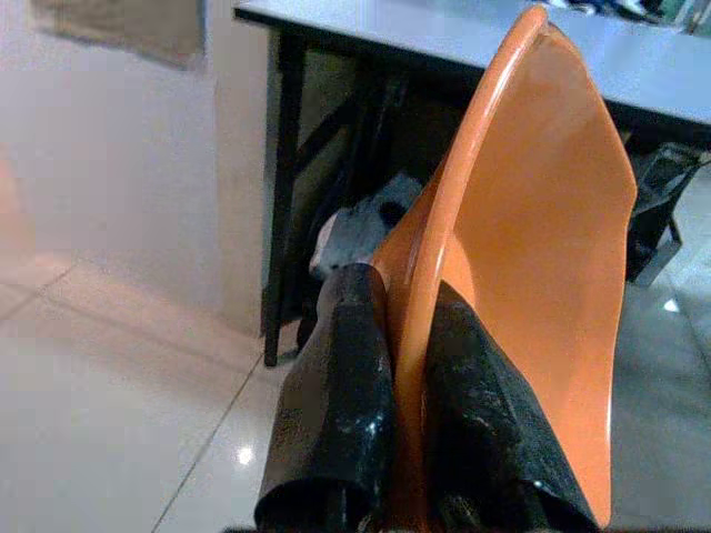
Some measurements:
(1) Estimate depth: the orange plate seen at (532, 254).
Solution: about 6.8 in
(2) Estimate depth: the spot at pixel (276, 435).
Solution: about 2.4 in
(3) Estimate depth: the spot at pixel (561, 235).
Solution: about 6.7 in
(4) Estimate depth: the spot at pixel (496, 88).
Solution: about 2.9 in
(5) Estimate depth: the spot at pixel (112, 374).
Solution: about 34.0 in
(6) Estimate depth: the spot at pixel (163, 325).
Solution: about 38.2 in
